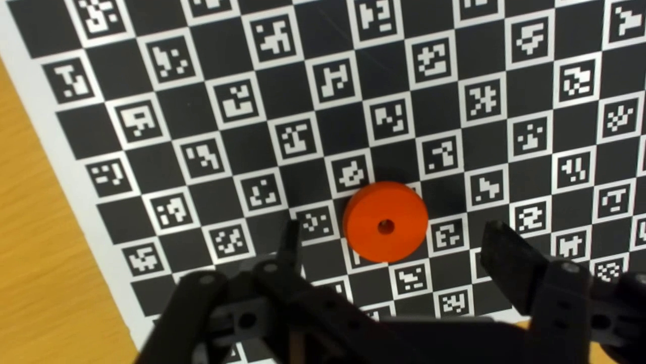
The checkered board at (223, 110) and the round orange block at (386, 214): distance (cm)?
It's about 8.0 cm.
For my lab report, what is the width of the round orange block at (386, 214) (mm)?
About 36 mm across.
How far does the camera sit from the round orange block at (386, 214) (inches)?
I'd estimate 6.2 in.
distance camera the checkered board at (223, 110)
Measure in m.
I'd estimate 0.149 m.
